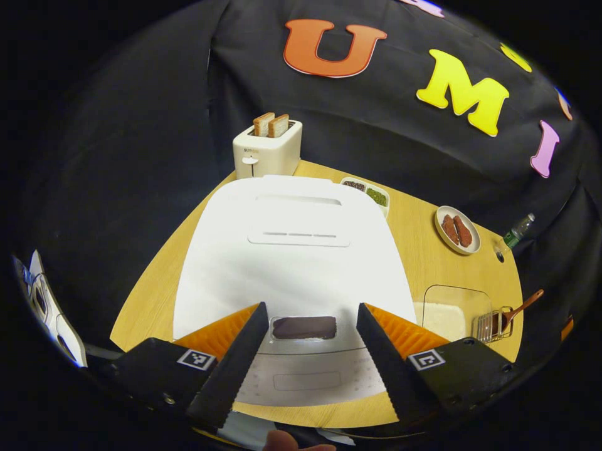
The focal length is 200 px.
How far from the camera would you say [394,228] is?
0.455m

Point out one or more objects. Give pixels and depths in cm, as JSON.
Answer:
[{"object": "white rice cooker", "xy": [293, 250], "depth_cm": 20.2}]

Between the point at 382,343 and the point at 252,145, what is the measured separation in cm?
40.2

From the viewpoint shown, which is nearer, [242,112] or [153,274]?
[153,274]

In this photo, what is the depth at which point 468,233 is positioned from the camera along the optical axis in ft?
1.511

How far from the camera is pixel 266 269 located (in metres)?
0.184

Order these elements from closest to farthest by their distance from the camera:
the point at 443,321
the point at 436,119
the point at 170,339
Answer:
the point at 170,339 → the point at 443,321 → the point at 436,119

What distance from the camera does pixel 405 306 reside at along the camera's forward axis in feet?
0.536

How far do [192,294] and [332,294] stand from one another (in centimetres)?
12.9

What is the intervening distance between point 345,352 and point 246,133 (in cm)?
46.5

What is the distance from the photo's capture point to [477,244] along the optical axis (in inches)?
16.89

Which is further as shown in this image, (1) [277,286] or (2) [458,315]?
(2) [458,315]

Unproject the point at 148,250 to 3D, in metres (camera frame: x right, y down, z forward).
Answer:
(-0.616, 0.111, 0.629)

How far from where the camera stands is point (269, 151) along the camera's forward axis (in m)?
0.362

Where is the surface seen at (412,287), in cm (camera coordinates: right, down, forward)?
(22.9, 14.7, 34.8)

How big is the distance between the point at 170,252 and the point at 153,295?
0.108 meters

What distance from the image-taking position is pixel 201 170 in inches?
26.81

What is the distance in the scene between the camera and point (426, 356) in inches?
2.31
